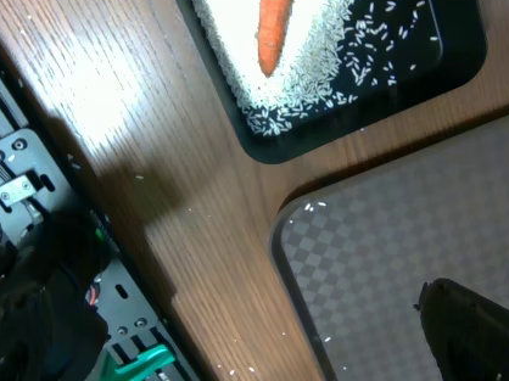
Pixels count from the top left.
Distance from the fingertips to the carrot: 0.230 meters.
